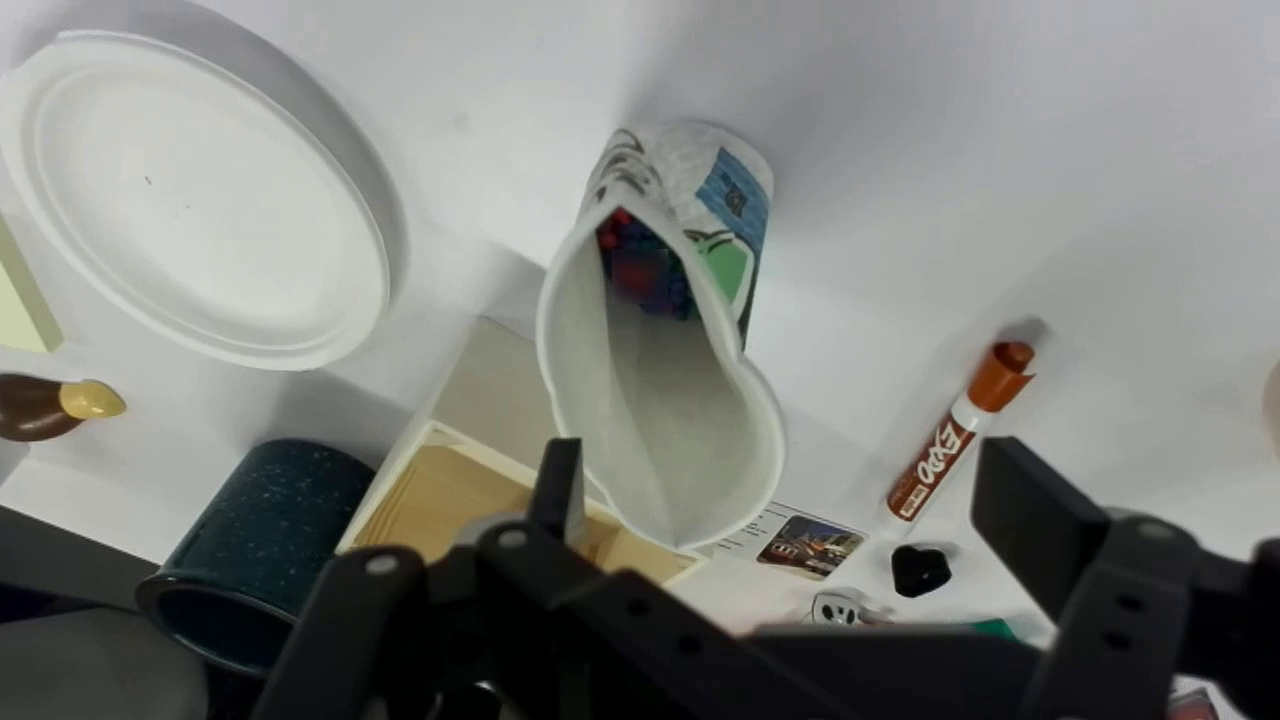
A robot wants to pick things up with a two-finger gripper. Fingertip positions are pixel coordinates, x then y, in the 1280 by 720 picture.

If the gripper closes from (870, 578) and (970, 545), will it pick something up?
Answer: Yes

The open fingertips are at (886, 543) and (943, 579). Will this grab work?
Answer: Yes

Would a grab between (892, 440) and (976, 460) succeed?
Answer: Yes

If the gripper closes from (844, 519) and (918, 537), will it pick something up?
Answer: No

